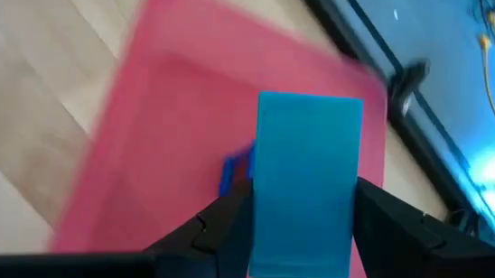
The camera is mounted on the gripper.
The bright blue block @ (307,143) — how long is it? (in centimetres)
5.7 centimetres
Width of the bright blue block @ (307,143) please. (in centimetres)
3.1 centimetres
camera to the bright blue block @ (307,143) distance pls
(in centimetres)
9.0 centimetres
